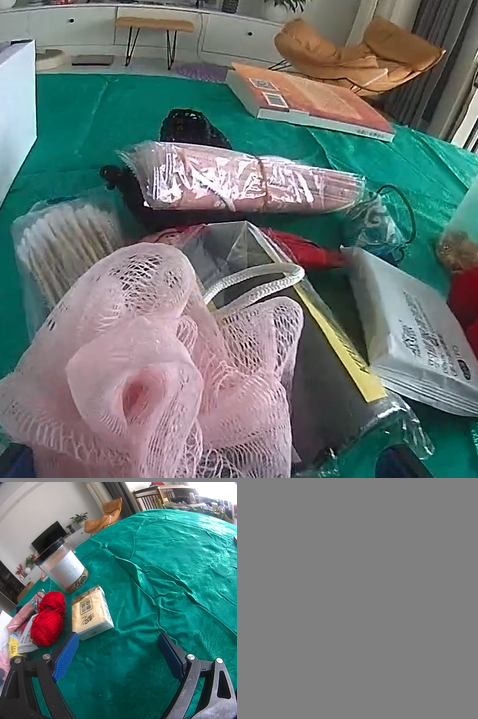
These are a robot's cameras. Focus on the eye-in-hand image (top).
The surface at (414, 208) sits 38.5 centimeters from the camera.
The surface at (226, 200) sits 22.6 centimeters from the camera.
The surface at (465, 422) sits 19.3 centimeters from the camera.
